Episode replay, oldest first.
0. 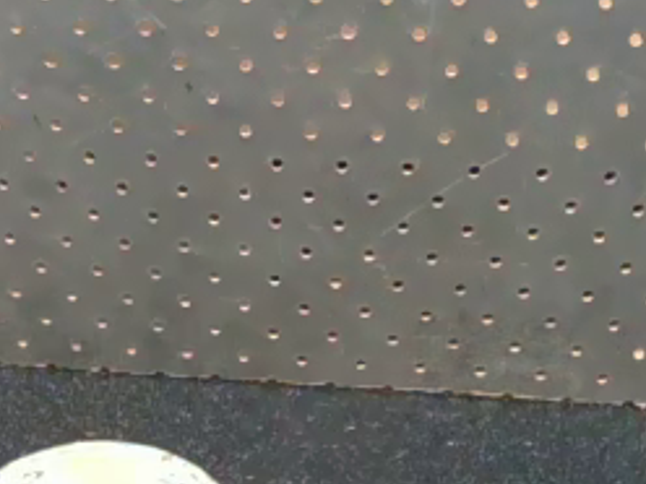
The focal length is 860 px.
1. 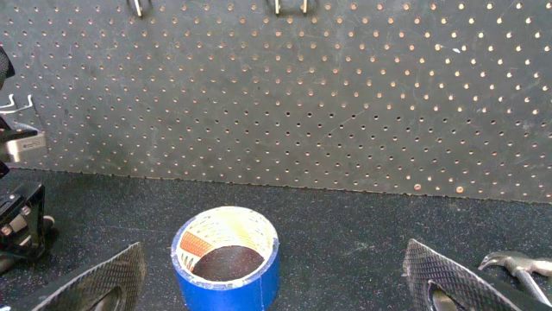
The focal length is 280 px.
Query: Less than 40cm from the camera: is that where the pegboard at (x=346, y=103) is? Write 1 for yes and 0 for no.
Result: 1
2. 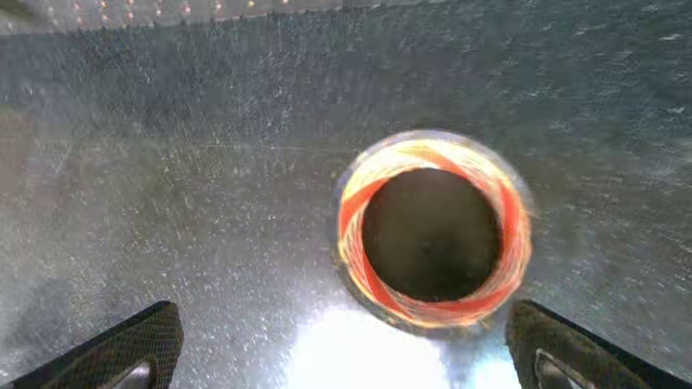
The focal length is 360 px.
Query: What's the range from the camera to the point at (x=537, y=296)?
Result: The depth is 17.9cm.
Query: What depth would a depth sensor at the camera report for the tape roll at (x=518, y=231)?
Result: That's 14.9cm.
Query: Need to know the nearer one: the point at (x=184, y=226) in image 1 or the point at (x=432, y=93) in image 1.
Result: The point at (x=184, y=226) in image 1, I think.
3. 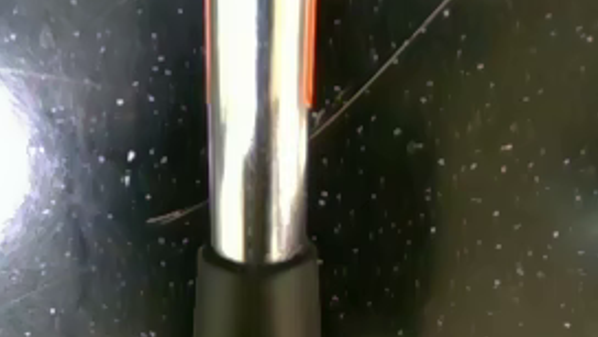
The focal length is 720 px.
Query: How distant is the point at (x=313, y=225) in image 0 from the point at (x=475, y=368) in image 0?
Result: It's about 9.5cm.
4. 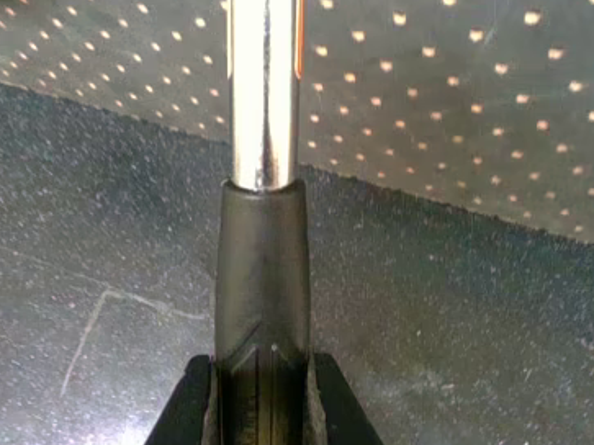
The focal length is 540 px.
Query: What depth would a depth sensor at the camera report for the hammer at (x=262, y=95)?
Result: Roughly 7.1cm from the viewpoint.
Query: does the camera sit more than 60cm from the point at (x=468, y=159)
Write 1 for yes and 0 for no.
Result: 0
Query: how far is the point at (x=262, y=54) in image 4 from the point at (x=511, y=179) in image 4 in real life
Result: It comes to 21.1cm.
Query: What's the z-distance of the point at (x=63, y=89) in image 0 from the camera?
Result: The point at (x=63, y=89) in image 0 sits about 33.2cm away.
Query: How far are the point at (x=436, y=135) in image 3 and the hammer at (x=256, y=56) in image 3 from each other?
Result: I get 2.3cm.
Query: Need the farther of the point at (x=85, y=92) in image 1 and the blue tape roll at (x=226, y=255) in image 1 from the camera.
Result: I'd go with the point at (x=85, y=92) in image 1.
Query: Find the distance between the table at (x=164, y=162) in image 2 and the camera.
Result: Estimated at 25.7cm.
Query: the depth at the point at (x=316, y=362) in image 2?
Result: About 20.5cm.
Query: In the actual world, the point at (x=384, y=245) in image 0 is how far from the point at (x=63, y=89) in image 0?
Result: Somewhere around 14.2cm.
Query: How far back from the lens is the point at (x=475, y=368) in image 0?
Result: Maybe 37.2cm.
